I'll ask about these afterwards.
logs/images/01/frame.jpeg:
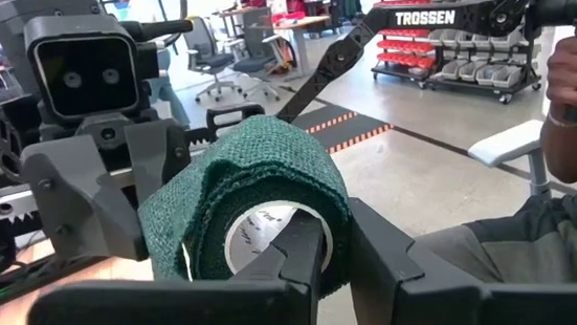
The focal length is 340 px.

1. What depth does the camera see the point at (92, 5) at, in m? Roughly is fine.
around 0.21 m
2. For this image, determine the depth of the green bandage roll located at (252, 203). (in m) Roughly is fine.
around 0.10 m
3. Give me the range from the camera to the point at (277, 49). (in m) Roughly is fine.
around 4.15 m
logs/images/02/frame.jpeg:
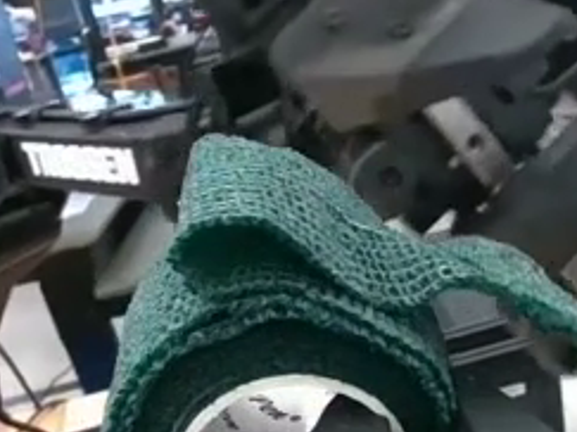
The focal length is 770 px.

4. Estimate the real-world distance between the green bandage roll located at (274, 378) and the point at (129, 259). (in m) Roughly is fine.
around 1.09 m
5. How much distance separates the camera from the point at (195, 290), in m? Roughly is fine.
around 0.10 m
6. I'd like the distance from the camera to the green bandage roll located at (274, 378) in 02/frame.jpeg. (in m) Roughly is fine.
around 0.09 m
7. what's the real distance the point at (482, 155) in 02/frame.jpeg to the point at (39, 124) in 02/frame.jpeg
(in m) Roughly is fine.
around 0.31 m
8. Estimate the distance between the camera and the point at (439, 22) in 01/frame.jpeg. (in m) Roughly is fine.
around 0.52 m
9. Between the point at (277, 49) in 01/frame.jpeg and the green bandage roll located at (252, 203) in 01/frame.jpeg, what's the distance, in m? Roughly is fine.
around 4.29 m
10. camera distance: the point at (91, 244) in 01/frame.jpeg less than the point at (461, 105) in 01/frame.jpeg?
yes
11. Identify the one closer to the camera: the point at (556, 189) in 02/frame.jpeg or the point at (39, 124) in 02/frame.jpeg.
the point at (556, 189) in 02/frame.jpeg
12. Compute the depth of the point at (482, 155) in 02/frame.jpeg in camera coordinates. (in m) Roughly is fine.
around 0.23 m
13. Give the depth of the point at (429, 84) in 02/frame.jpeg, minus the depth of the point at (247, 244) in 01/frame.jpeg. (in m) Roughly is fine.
0.08 m
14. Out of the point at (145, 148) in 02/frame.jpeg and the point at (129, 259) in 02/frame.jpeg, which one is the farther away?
the point at (129, 259) in 02/frame.jpeg
